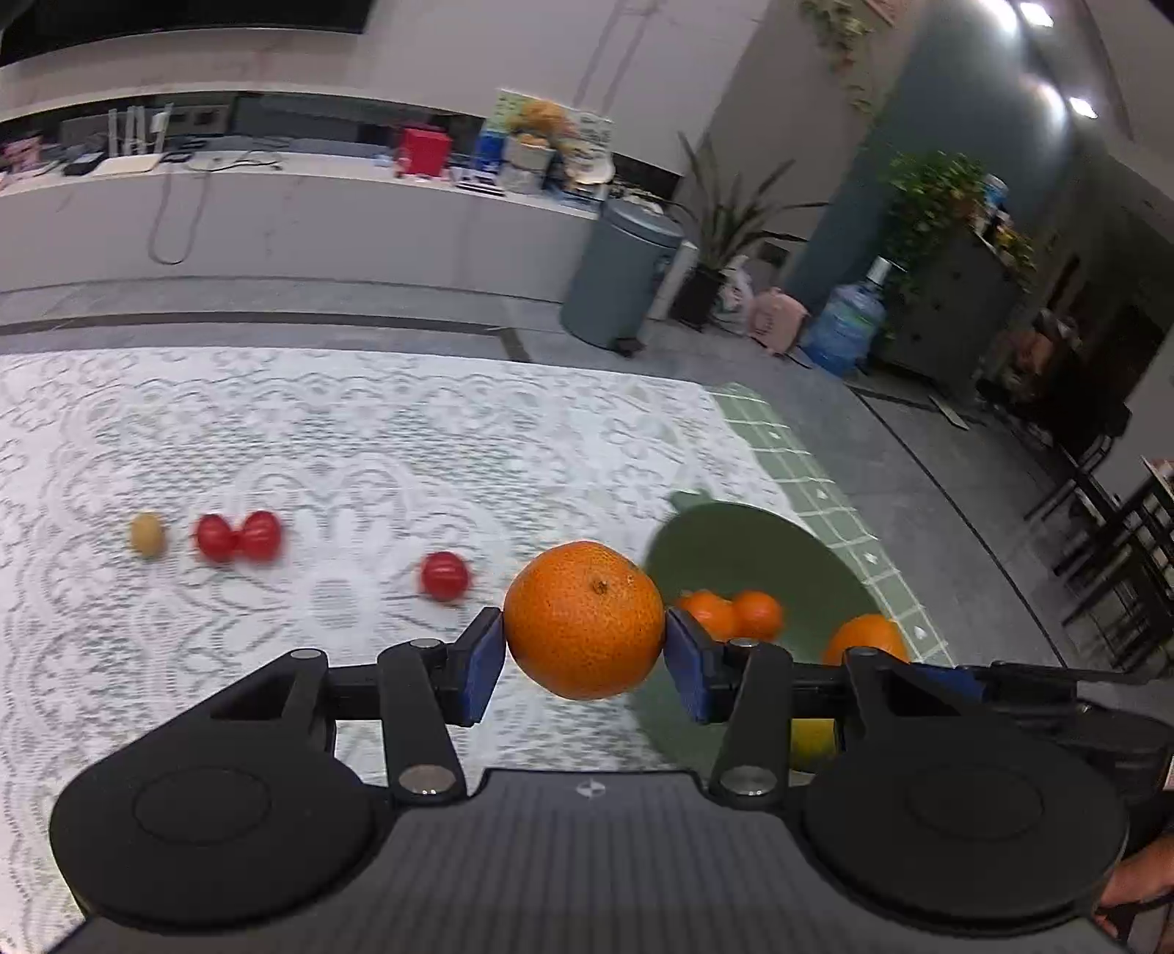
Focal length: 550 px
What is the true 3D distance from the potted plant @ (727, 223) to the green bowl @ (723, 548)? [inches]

69.5 inches

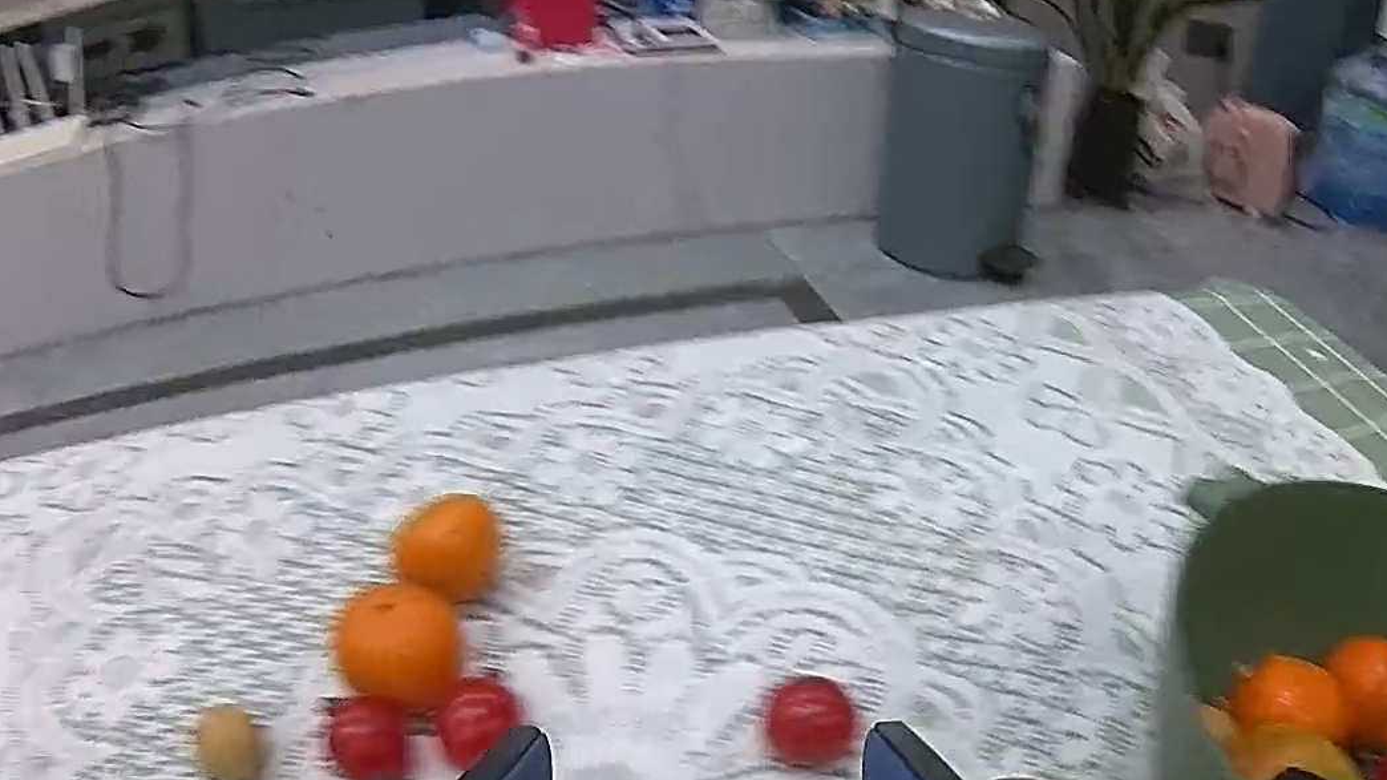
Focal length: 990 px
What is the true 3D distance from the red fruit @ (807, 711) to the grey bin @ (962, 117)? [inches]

51.3 inches

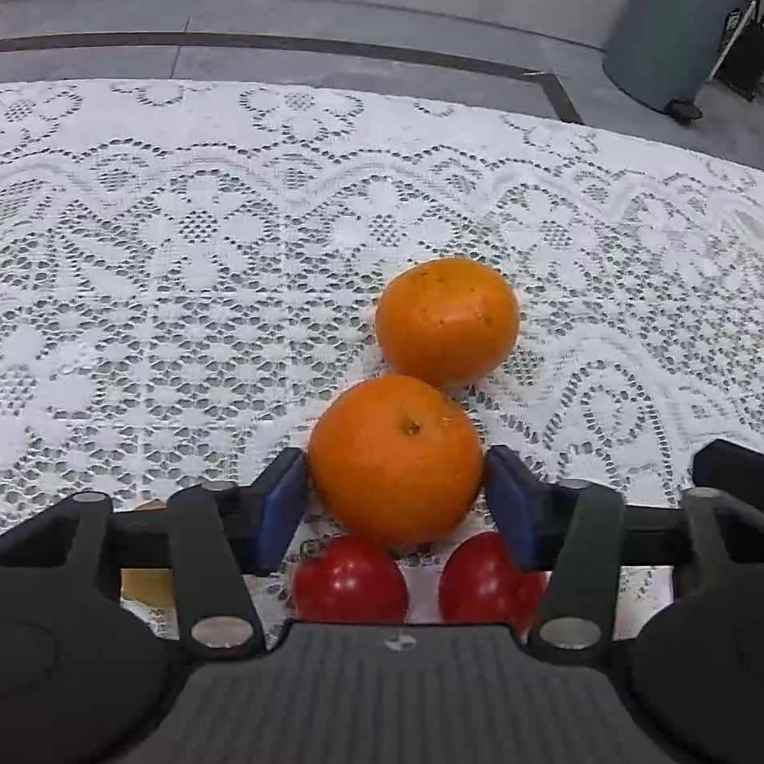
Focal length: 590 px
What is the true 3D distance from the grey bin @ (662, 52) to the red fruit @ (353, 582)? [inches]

54.6 inches

